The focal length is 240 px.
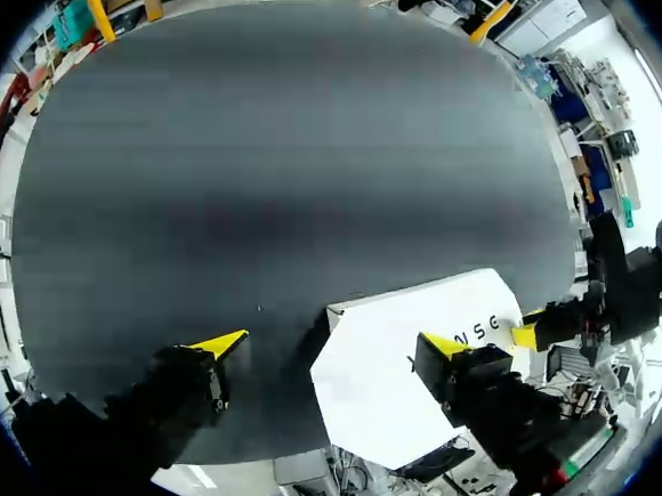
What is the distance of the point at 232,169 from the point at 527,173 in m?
0.507

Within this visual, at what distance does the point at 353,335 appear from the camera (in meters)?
0.179

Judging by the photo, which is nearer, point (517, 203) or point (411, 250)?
point (411, 250)

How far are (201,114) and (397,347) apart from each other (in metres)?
0.307

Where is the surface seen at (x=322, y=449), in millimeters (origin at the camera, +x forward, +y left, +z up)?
(210, 11, -238)

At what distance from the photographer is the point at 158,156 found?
0.639 ft

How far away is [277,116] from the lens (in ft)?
0.758

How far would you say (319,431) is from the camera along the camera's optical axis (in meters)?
0.209

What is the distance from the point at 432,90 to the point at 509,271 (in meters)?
0.307

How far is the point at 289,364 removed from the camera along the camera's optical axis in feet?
0.690

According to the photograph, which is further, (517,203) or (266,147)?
(517,203)

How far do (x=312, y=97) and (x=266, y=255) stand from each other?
19.0 cm

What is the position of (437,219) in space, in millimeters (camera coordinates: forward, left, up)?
(266, -127, 34)

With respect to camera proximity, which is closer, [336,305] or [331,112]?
[336,305]

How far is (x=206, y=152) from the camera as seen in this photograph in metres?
0.209

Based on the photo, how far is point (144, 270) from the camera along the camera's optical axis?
0.183m

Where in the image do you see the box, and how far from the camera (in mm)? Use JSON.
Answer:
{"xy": [405, 368], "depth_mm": 178}

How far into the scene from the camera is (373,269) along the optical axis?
23.9 centimetres
